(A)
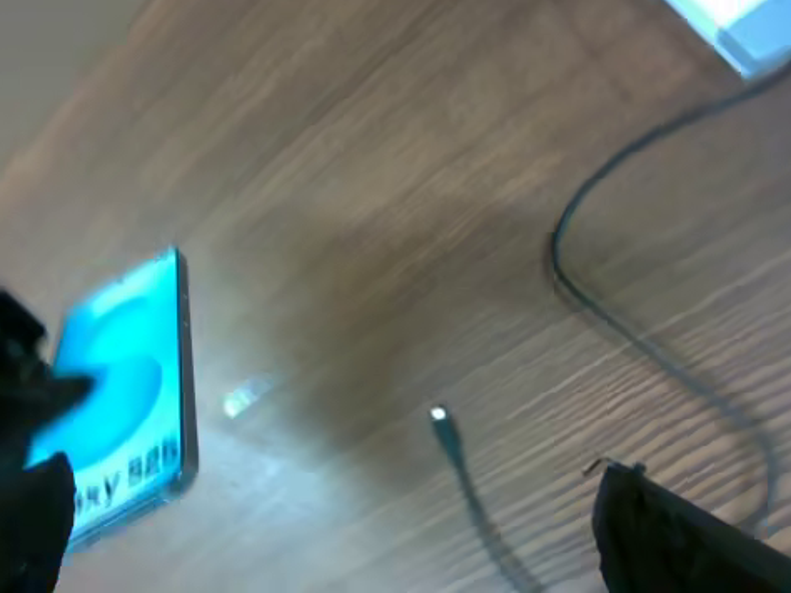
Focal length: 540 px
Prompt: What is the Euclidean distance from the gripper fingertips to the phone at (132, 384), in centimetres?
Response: 13.6

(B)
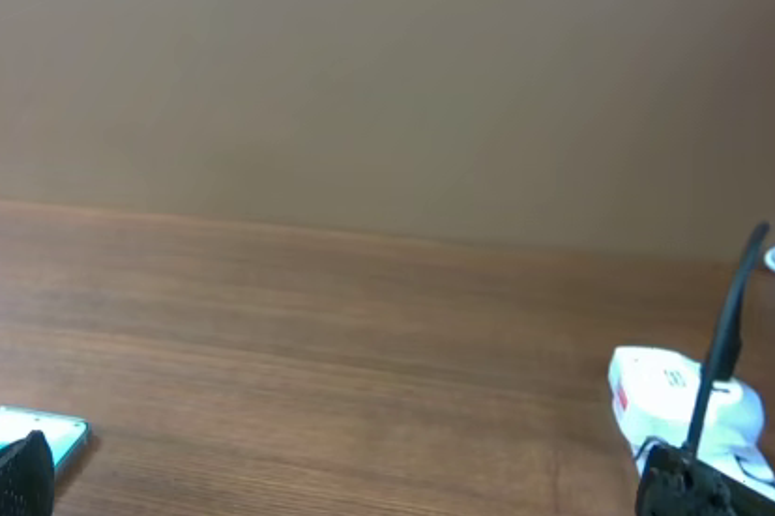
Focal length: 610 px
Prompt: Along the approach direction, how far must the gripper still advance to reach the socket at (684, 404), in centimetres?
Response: 18.7

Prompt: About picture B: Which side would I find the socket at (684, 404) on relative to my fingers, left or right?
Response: right

